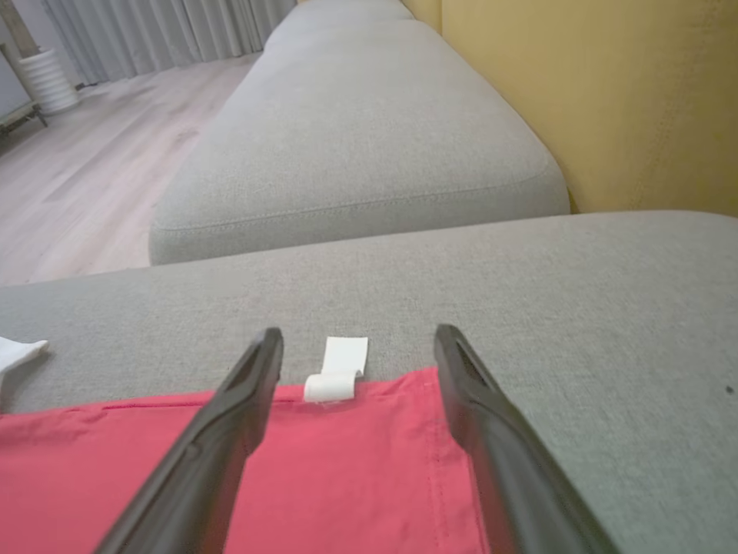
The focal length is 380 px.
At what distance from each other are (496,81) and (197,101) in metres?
2.045

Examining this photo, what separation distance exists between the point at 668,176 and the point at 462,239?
26.4 centimetres

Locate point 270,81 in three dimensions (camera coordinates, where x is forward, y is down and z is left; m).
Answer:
(0.817, -0.409, 0.207)

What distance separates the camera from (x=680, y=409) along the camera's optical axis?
0.179 m

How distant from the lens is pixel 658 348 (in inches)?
8.22

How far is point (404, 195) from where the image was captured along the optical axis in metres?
0.452

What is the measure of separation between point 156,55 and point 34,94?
43.22 inches

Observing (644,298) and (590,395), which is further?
(644,298)

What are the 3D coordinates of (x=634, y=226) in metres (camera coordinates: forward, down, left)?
(0.316, -0.041, -0.215)

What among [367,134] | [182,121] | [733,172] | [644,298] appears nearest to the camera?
[644,298]

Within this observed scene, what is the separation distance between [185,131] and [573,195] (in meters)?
1.869

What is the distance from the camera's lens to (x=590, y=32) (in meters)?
0.458

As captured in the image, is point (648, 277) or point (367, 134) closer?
point (648, 277)

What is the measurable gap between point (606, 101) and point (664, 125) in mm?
75

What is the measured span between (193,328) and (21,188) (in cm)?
202.1

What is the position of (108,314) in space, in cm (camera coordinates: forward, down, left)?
(28.2, 2.9, 20.3)

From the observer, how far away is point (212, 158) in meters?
0.555

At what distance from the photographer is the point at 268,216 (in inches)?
18.07

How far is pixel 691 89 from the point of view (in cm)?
36.3

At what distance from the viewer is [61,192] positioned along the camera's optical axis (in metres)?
1.494

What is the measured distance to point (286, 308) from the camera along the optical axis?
261 millimetres

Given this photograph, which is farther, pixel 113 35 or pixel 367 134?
pixel 113 35

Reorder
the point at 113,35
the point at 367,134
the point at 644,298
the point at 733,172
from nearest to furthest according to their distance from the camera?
the point at 644,298
the point at 733,172
the point at 367,134
the point at 113,35
